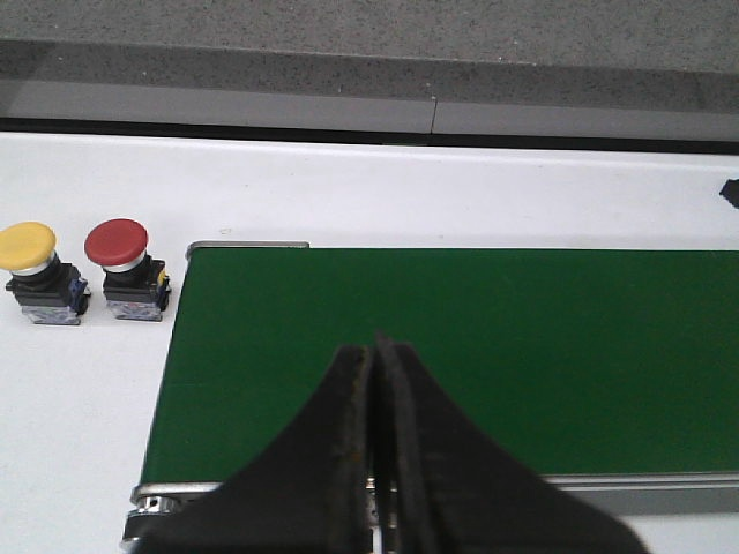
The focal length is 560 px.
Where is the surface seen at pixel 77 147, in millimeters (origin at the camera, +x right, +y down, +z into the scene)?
(-268, -95, 522)

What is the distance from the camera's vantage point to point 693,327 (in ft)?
1.142

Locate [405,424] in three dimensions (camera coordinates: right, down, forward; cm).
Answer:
(0.5, 2.5, 8.1)

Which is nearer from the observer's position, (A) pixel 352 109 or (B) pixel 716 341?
(B) pixel 716 341

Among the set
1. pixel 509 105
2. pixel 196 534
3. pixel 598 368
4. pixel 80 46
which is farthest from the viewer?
pixel 509 105

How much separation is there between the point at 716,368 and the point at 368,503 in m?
0.323

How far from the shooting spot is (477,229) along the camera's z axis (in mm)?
485

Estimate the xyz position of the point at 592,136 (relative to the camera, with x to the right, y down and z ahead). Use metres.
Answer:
(0.217, -0.112, 0.555)

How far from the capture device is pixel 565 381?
1.053 ft

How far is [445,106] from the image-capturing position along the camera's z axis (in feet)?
1.702

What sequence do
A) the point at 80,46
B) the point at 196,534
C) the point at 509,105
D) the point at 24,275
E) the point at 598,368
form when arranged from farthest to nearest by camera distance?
the point at 509,105 > the point at 80,46 > the point at 24,275 > the point at 598,368 > the point at 196,534

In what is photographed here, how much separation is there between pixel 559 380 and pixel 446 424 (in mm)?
264

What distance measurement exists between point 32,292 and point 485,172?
37.8 cm

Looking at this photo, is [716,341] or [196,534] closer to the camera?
[196,534]

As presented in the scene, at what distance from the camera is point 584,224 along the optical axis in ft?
1.619

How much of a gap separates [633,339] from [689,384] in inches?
1.46

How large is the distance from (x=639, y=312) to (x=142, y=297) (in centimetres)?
32.2

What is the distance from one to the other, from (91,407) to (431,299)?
0.746 ft

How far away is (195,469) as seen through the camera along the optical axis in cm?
28.0

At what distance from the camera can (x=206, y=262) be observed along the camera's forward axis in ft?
1.183

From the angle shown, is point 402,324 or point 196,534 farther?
point 402,324

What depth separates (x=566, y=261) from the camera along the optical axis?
1.235 feet

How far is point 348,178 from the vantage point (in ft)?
1.693
